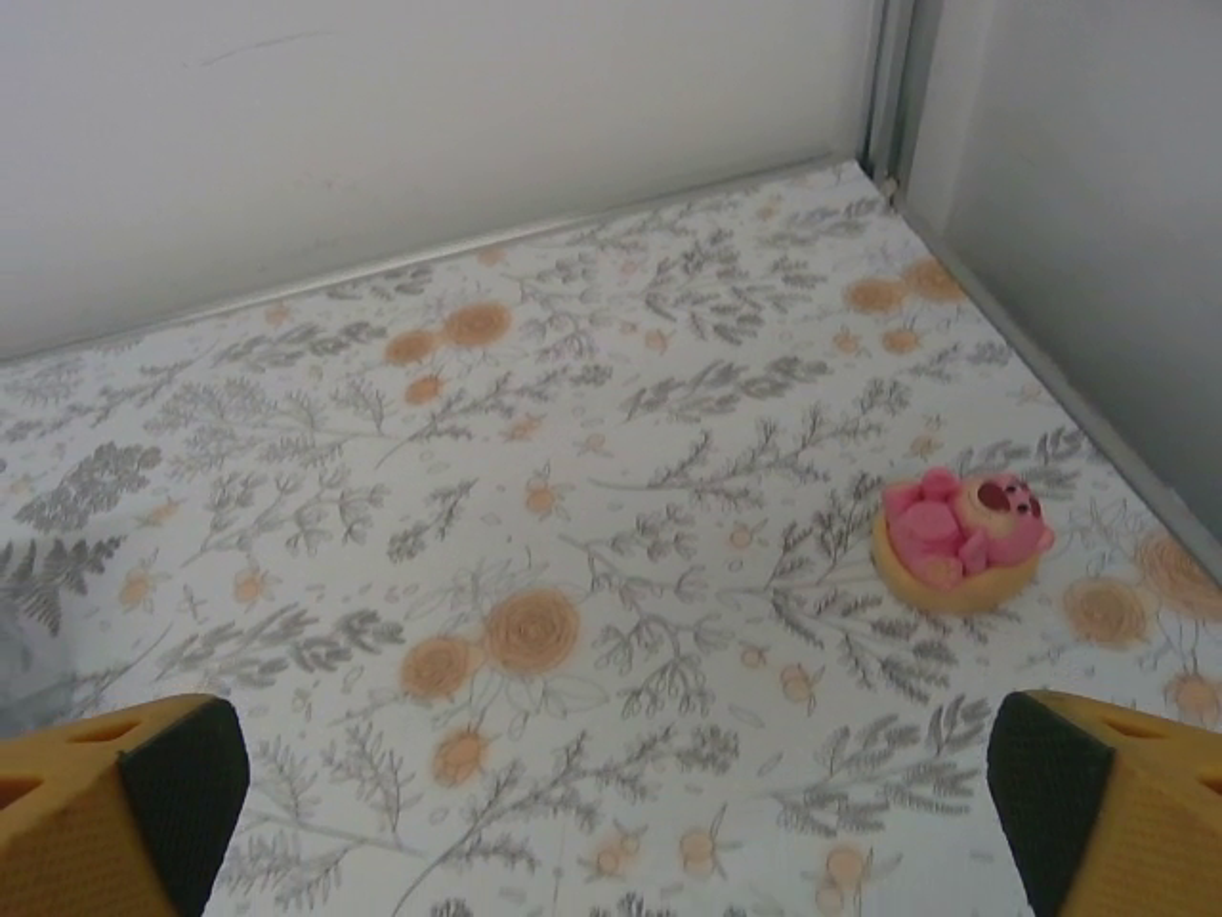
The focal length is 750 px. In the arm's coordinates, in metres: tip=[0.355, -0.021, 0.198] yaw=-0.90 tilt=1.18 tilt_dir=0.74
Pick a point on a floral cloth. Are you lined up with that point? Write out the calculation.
Floral cloth: at (503, 524)
Spot straight below the gripper: below the picture
Offset right in the picture ≈ -0.079 m
Offset up in the picture ≈ 0.169 m
Picture right, in the arm's axes = (cos(yaw), sin(yaw)) = (cos(-0.90), sin(-0.90)) = (0.622, -0.783)
Picture up, in the arm's axes = (-sin(yaw), cos(yaw)) = (0.783, 0.622)
Move = offset right × picture right + offset up × picture up = -0.079 × (0.622, -0.783) + 0.169 × (0.783, 0.622) = (0.083, 0.167) m
New position = tip + move = (0.355, -0.021) + (0.083, 0.167) = (0.438, 0.146) m
Length of the move = √(0.083² + 0.167²) = 0.186 m
Lined up (within 0.02 m)? 0.186 ≥ 0.02, so no
